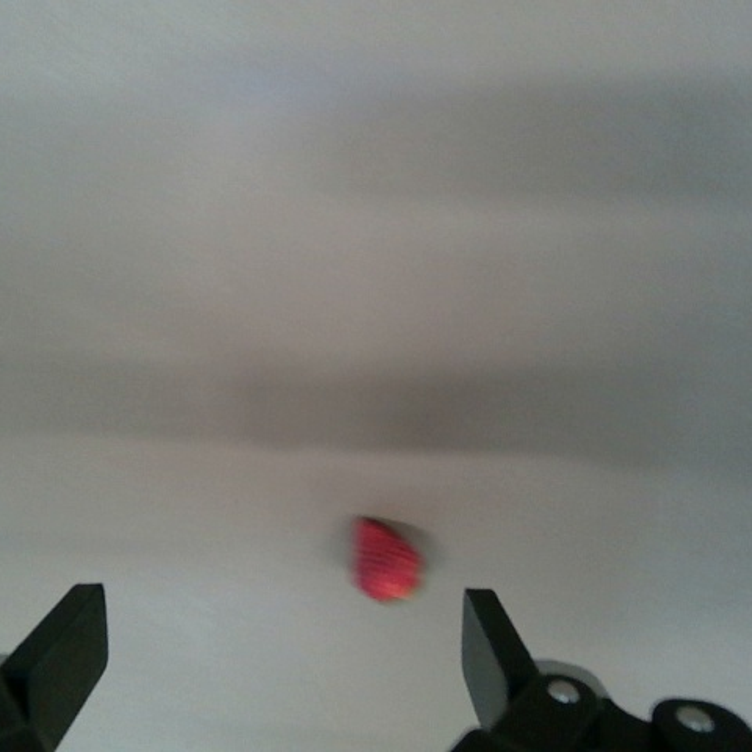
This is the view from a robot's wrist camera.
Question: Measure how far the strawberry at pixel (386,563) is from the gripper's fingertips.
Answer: Something like 10.8cm.

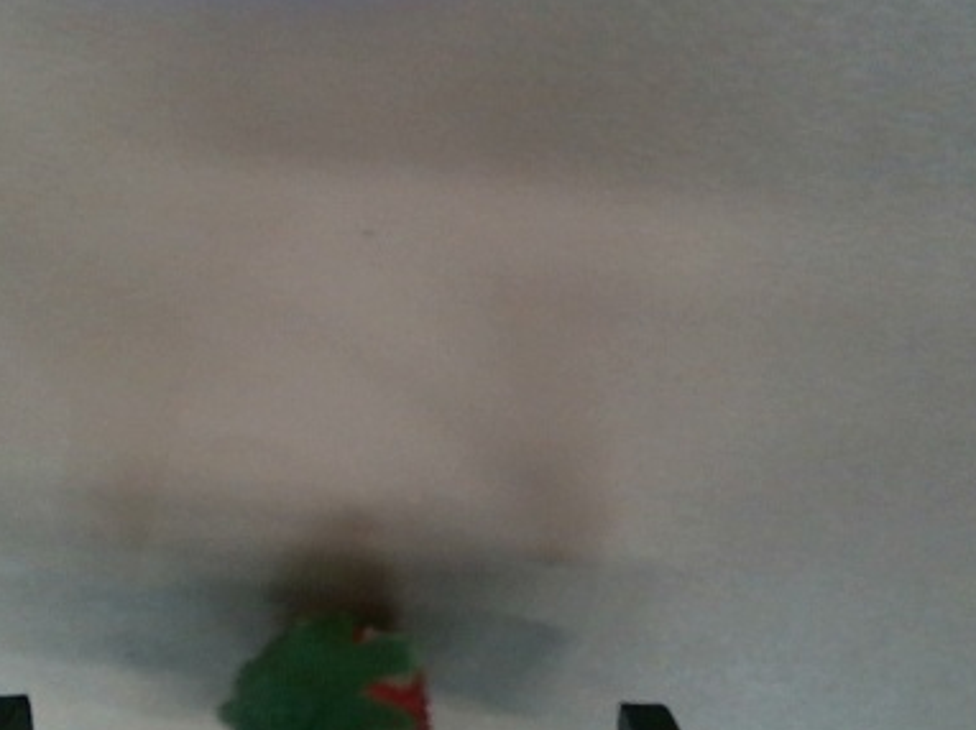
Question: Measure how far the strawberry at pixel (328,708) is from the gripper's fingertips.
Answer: Something like 2.1cm.

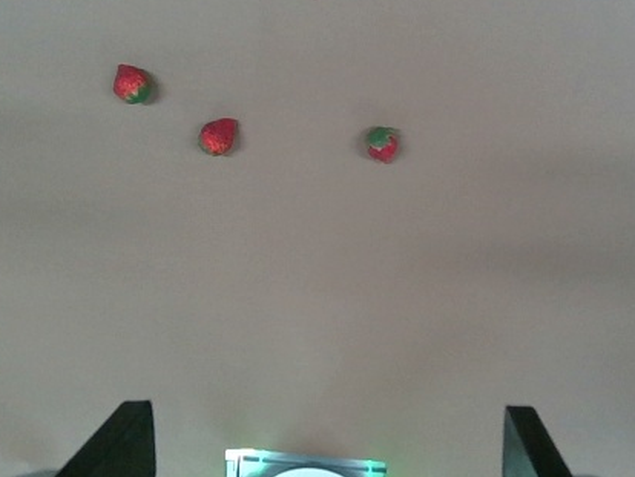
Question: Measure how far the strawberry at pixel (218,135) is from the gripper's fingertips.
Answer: Something like 44.5cm.

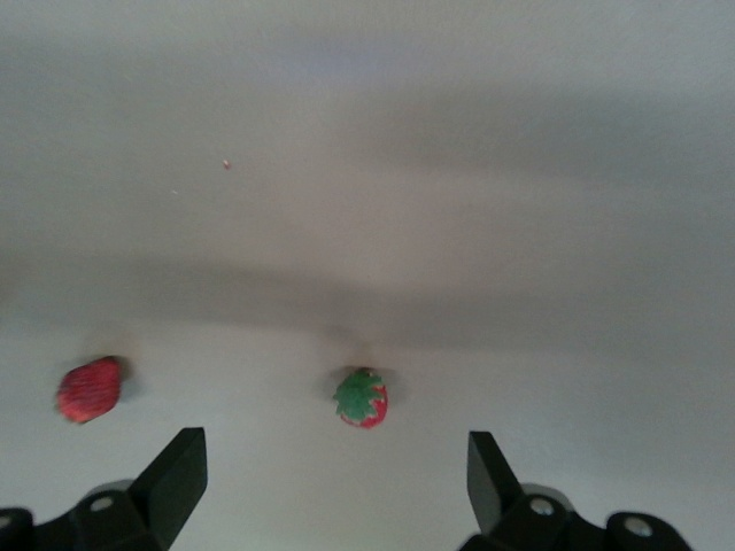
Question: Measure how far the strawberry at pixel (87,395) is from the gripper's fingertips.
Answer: Something like 17.4cm.

